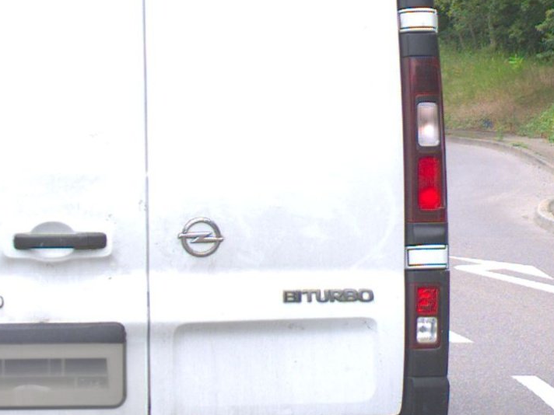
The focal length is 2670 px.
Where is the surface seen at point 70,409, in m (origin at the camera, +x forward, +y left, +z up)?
(7.38, 0.57, -0.55)

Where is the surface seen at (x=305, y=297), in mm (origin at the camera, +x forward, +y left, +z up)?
(7505, -79, -251)

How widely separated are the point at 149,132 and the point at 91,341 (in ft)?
1.97

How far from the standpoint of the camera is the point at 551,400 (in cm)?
1203

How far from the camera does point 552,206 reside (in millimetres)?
28534

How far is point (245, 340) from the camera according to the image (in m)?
7.46

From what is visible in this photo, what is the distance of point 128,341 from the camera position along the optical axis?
7598 millimetres

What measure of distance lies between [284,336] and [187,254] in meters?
0.35

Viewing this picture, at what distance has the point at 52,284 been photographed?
7.43 meters

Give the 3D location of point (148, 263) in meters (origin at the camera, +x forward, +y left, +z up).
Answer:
(7.43, 0.36, -0.15)

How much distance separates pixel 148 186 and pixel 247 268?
0.36 metres

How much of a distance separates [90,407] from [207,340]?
378 millimetres

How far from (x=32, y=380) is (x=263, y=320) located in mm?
662

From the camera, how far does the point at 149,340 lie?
745 centimetres

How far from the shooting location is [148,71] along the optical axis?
7436mm

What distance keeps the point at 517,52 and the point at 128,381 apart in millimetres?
59254

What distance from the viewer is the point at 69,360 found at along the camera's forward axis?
7.40m

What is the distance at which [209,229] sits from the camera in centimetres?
744
